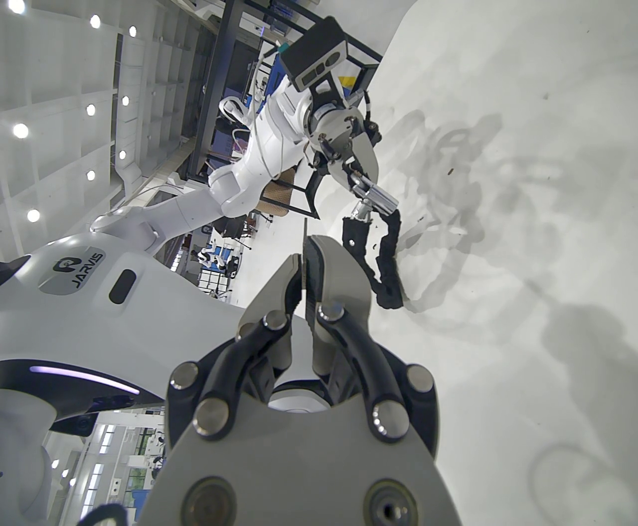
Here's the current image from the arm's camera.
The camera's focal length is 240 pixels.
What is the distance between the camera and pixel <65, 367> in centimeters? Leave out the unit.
27.5

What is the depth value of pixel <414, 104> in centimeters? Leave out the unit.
47.0

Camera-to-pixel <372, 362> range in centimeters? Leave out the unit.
6.7

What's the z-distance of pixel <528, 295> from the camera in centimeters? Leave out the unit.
23.2

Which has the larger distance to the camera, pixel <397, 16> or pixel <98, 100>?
pixel <98, 100>

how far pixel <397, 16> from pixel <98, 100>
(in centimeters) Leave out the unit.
521.2

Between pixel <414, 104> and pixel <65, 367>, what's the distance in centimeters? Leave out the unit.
71.6

